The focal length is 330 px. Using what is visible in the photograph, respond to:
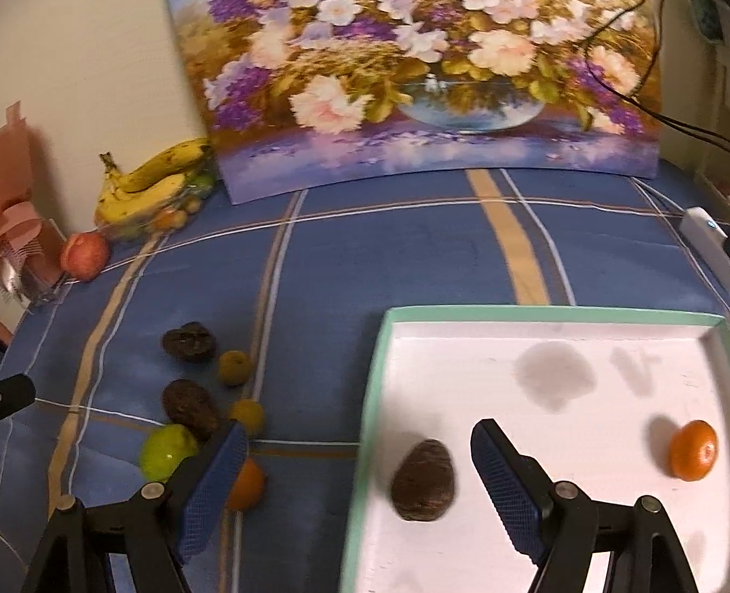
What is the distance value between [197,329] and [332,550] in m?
0.18

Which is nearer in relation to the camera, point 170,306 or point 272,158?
point 170,306

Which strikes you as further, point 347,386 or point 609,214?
point 609,214

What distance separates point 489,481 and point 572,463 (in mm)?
106

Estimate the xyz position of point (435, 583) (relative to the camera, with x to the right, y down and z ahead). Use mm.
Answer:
(38, 145, 119)

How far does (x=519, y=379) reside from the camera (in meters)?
0.19

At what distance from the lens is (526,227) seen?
26.7cm

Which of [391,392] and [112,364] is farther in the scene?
[112,364]

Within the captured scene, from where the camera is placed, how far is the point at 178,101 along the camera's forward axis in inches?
14.05

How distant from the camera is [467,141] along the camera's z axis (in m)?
0.33

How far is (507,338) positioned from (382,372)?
0.09 meters

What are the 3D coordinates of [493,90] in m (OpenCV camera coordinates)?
(0.139, -0.228, 0.291)

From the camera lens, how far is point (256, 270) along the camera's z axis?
0.964 ft

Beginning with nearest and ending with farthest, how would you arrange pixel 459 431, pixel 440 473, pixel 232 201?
pixel 440 473, pixel 459 431, pixel 232 201

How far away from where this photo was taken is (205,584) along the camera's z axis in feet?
0.42

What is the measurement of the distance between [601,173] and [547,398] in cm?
33.3

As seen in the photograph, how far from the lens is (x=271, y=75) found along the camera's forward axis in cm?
29.6

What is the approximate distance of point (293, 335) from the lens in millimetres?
240

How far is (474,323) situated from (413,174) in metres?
0.22

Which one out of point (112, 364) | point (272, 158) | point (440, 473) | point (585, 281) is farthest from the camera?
point (272, 158)

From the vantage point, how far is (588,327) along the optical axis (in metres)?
0.19

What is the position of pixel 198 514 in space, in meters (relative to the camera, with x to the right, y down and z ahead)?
(-0.042, 0.054, 0.062)

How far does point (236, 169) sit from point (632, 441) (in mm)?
464
